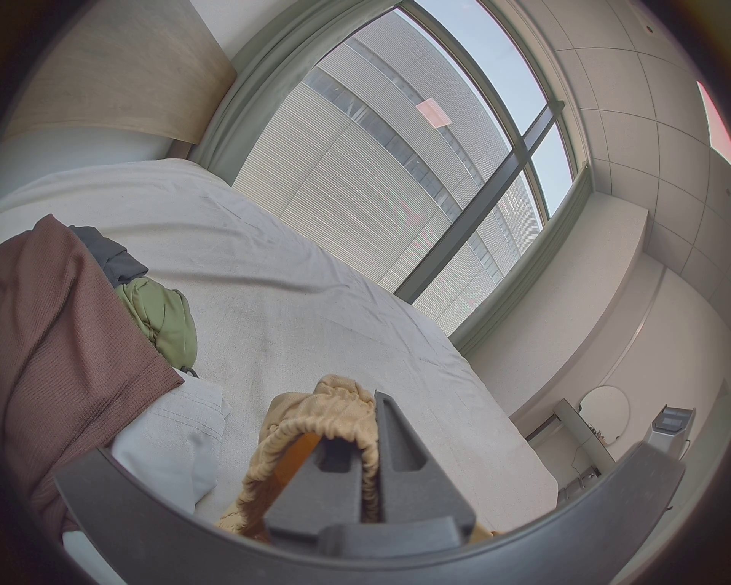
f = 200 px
The front-to-back separation from the spot at (439,451) back to the spot at (288,160) is 55.4 centimetres.
Measured from the camera, the spot at (209,263) is 31.3 centimetres away.
Along the camera's viewing axis, the spot at (476,241) is 142.7 centimetres out.
Along the camera's viewing axis, the spot at (495,215) is 136.1 centimetres out.
Comparing how far the spot at (475,155) and the spot at (231,420) are from the camera, the nearer is the spot at (231,420).
The actual distance between the spot at (209,263) and the spot at (495,215) is close to 180.3 centimetres.
